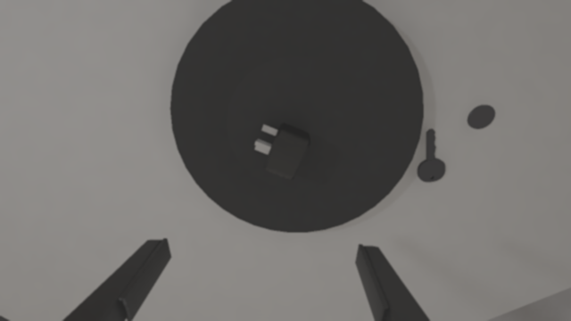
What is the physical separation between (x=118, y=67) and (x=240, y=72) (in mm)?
125

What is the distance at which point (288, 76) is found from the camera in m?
0.211

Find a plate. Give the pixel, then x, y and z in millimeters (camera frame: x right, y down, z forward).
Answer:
[306, 87], at (20, -70, 214)

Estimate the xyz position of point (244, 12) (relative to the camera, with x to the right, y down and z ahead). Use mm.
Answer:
(-33, -122, 183)

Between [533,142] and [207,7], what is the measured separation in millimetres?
338

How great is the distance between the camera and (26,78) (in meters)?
0.234

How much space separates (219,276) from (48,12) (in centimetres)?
35.5

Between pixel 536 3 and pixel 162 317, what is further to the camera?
pixel 162 317

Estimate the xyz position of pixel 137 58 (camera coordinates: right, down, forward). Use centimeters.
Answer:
(-14.4, -10.0, 21.8)

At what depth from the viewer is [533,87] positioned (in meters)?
0.204

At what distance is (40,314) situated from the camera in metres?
0.398

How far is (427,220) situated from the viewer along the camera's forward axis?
0.267 m

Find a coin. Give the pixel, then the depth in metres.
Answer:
(481, 117), 0.215 metres

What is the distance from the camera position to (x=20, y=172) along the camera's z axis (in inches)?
11.06

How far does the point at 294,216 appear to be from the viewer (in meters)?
0.261

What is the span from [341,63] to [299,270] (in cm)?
26.8

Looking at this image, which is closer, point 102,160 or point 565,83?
point 565,83

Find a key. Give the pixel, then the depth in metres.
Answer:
[431, 161], 0.234 metres

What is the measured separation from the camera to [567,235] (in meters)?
0.262

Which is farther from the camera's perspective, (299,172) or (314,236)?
(314,236)
